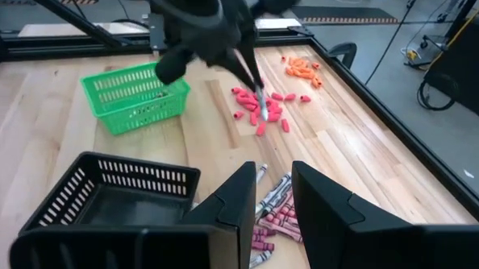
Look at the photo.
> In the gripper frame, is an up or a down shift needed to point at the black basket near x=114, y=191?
down
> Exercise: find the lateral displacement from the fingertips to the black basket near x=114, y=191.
left 19.8 centimetres
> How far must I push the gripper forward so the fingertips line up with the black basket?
20.2 centimetres
